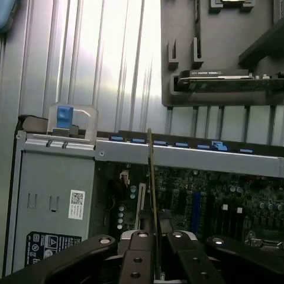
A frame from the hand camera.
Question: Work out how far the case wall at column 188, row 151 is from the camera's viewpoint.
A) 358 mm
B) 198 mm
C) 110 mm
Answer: B

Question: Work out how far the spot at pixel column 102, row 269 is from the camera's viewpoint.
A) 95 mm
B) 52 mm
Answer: A

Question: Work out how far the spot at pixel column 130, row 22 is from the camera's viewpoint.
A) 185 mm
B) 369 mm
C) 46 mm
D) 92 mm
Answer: B

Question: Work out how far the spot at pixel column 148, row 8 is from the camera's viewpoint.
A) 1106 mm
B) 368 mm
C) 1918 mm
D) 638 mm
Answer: B

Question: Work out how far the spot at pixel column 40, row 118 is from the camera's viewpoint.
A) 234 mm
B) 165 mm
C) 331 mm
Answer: A

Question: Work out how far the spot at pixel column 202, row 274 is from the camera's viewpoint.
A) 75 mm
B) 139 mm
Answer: A

